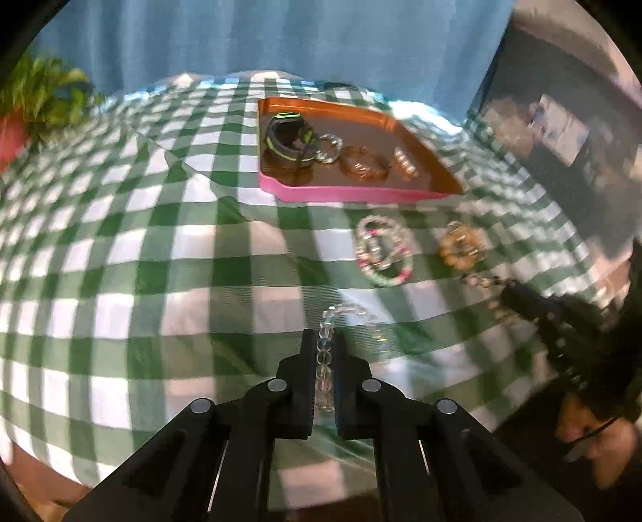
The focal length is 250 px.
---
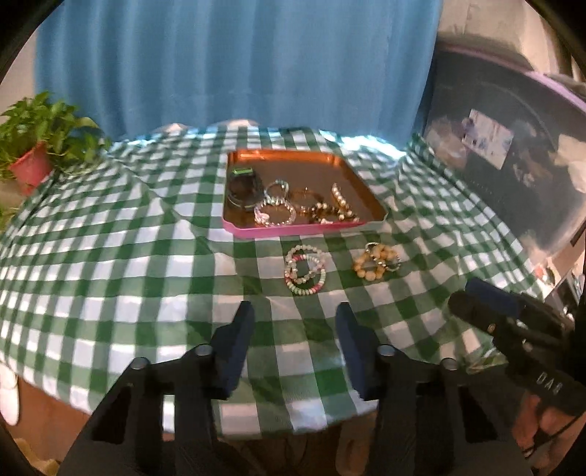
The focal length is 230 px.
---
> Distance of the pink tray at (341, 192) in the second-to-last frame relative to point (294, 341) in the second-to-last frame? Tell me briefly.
About 5.3 inches apart.
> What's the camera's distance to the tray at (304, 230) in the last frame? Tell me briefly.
I'd say 11.6 inches.
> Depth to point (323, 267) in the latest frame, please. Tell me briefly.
10.5 inches.
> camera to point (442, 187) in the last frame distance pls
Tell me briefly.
Point (442, 187) in the last frame sits about 19.5 inches away.
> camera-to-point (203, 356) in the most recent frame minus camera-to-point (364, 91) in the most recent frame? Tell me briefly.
Just about -15.8 inches.
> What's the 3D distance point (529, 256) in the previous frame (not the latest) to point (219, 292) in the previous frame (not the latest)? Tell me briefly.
13.6 inches or so.
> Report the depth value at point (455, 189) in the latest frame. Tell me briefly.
Point (455, 189) in the latest frame sits about 19.2 inches away.
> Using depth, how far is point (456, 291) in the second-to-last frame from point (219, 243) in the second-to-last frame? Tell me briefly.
7.7 inches
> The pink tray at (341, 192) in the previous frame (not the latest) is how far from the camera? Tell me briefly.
It's roughly 8.3 inches from the lens.
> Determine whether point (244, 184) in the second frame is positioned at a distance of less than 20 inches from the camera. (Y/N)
Y
